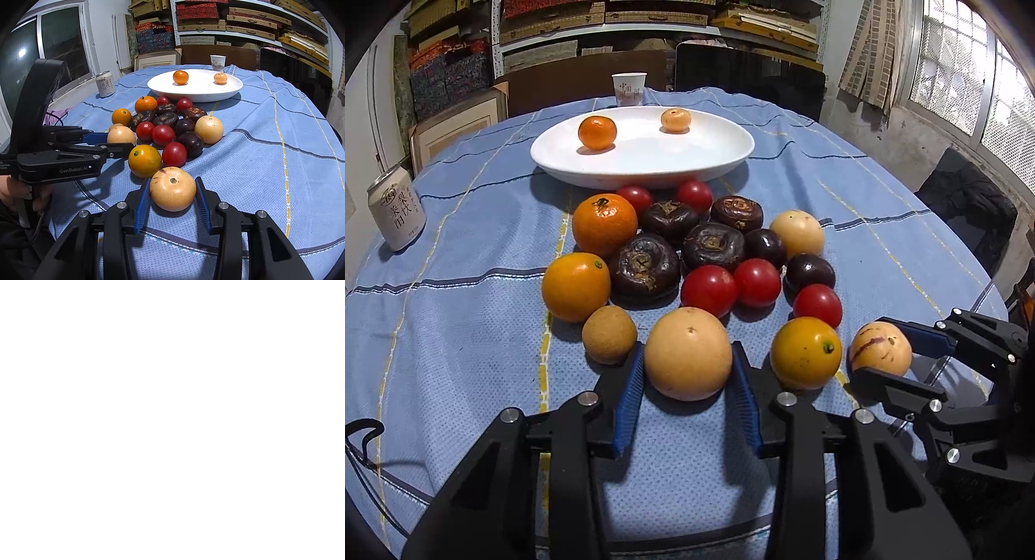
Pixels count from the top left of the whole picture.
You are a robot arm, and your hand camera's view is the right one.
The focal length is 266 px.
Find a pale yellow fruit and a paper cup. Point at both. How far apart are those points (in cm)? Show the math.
Pale yellow fruit: at (687, 360), depth ≈ 9.7 cm
Paper cup: at (628, 89), depth ≈ 42.2 cm
Gap in the image plane ≈ 44.0 cm
Depth gap = 42.2 − 9.7 = 32.5 cm
Total distance = √(gap in the image plane² + depth gap²) = √(44.0² + 32.5²) = 54.7 cm
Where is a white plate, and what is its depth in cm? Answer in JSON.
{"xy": [645, 163], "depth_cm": 25.9}
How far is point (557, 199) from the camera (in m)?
0.222
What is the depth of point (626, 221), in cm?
16.0
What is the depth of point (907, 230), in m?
0.246
